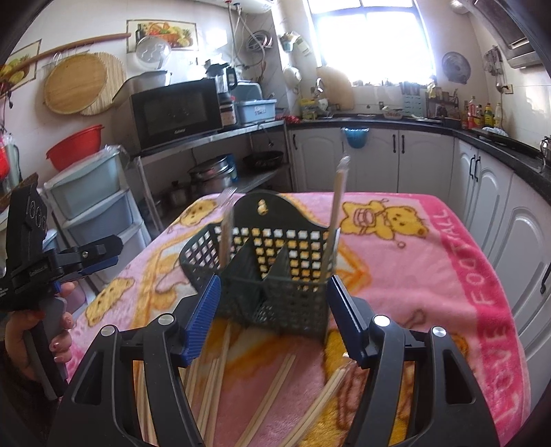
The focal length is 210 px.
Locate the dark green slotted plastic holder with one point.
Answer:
(272, 272)

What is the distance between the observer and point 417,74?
3.840 ft

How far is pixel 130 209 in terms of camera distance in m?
0.736

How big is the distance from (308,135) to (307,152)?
0.444 ft

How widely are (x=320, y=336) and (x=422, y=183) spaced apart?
142.8 cm

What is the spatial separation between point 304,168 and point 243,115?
2.157ft

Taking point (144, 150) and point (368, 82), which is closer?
point (144, 150)

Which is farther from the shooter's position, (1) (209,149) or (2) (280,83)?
(2) (280,83)

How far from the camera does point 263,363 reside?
212 millimetres

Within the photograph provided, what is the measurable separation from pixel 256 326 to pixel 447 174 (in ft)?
4.912

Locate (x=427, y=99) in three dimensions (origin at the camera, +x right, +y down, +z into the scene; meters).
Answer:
(1.290, -1.067, 1.168)

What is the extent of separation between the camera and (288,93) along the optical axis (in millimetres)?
1634

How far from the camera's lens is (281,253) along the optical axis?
0.237 metres

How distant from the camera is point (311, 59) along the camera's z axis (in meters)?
1.544

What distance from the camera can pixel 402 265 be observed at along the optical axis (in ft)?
1.004

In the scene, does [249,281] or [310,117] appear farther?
[310,117]

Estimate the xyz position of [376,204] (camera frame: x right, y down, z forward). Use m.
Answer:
(0.270, -0.057, 0.508)

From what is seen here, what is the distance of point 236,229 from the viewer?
27.3 centimetres
